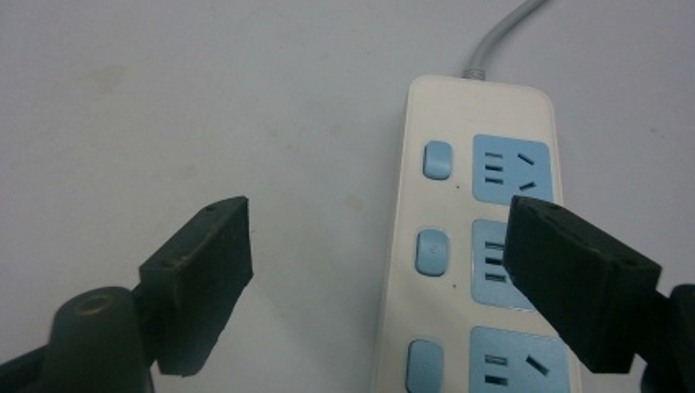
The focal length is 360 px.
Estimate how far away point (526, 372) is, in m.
0.12
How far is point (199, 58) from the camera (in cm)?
22.2
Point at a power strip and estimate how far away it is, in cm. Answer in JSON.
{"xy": [466, 341], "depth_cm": 12.7}
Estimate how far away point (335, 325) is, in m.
0.16
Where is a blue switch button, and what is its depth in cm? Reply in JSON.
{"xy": [438, 149], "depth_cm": 15.9}
